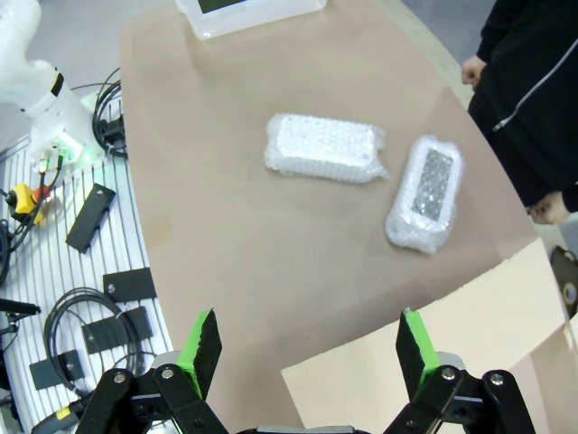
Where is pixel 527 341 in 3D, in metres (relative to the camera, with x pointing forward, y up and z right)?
(0.291, -0.137, 0.278)

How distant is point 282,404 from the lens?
1.250 ft

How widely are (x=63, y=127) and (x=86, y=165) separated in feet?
0.35

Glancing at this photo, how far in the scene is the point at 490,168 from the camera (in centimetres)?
48.5

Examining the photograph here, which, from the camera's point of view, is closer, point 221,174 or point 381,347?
point 381,347

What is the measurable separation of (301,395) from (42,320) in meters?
0.62

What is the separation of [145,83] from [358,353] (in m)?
0.59

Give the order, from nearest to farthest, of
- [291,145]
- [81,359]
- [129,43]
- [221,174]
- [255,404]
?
[255,404], [291,145], [221,174], [81,359], [129,43]

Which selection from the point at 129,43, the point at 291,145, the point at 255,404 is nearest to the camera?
the point at 255,404

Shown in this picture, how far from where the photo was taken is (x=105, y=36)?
1.87 metres

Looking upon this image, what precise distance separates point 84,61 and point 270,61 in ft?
6.77

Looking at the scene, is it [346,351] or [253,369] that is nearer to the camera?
[346,351]

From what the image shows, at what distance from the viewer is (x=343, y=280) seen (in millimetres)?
433

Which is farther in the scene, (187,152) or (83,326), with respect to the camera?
(83,326)

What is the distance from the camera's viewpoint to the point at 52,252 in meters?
0.60

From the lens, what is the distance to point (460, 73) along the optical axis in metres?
1.68

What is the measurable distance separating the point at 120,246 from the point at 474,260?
0.64 m

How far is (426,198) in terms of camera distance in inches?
16.34

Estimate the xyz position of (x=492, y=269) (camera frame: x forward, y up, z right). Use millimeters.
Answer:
(306, -50, 221)

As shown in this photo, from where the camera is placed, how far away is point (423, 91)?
536mm

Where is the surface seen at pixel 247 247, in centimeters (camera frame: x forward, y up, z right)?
(45.0, -3.2, -5.7)

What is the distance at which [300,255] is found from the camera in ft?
1.46

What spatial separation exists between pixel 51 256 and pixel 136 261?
0.781 feet
